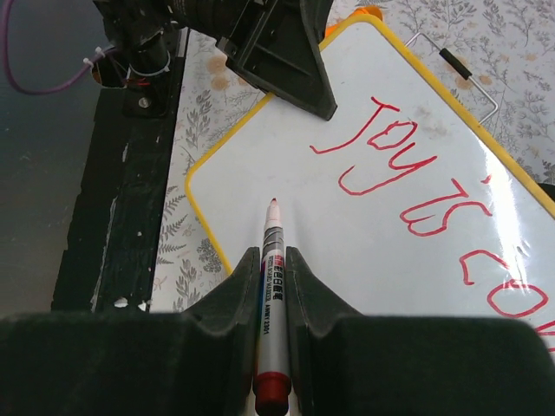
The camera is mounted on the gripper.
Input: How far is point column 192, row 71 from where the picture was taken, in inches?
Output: 22.1
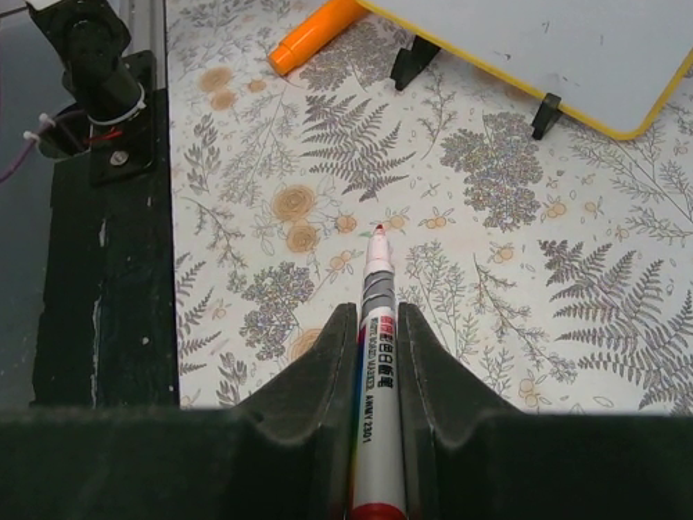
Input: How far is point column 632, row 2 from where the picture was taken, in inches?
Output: 16.4
